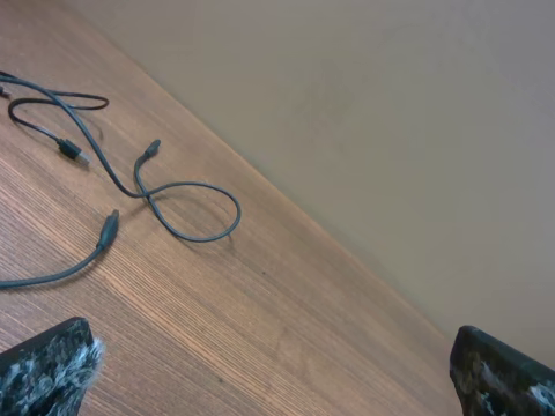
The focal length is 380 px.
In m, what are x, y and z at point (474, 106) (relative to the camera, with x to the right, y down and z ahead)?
(0.287, -0.147, 0.542)

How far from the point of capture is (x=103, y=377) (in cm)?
23.2

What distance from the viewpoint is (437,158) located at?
57.9 cm

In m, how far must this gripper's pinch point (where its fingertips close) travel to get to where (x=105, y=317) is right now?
0.208

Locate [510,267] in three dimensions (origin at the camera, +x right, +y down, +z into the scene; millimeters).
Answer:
(395, 101, 630)

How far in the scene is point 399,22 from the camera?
0.515 meters

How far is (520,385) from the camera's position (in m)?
0.070

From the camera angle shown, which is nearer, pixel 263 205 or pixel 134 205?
pixel 134 205

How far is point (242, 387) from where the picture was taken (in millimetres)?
299

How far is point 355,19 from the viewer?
0.522 meters

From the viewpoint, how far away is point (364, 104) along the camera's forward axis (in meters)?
0.565

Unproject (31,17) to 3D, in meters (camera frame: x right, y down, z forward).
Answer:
(-0.308, -0.239, 0.467)

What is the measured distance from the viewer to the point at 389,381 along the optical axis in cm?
45.2

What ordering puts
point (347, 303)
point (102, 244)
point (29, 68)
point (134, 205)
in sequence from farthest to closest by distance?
point (347, 303) → point (29, 68) → point (134, 205) → point (102, 244)

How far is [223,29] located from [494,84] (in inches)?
15.67

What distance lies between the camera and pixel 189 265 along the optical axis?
0.355 metres

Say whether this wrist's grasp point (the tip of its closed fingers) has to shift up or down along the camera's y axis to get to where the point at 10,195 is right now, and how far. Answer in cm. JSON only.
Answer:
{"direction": "up", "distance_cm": 4.3}

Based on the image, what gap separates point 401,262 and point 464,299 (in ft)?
0.443

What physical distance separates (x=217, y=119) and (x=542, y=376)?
589 millimetres

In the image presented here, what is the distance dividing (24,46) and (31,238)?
0.274 metres

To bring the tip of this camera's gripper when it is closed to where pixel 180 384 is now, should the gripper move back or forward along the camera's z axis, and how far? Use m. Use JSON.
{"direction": "forward", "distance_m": 0.170}

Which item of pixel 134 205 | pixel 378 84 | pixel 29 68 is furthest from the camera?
pixel 378 84

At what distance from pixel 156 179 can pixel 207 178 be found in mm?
88

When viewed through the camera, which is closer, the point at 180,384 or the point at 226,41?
the point at 180,384

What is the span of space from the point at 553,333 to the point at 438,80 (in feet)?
1.655

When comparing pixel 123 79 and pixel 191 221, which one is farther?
pixel 123 79

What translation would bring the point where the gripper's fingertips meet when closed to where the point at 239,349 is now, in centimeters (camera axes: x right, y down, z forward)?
(-3.2, 8.9, 23.0)
